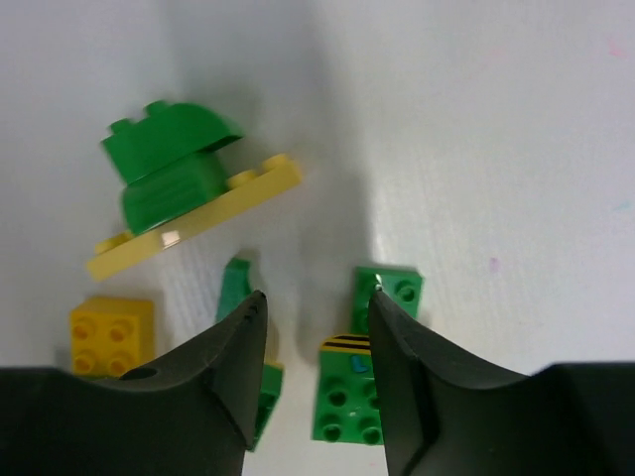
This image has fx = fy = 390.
How far do the arm's fingertips sit from the green lego at (347, 402)? -> Distance is 43 millimetres.
How far away from the viewer does the green brick at (175, 131) sit? -> It's roughly 148 millimetres from the lens.
Measure the sideways offset of the green brick at (175, 131) from the jaws. -> About 54 millimetres left.
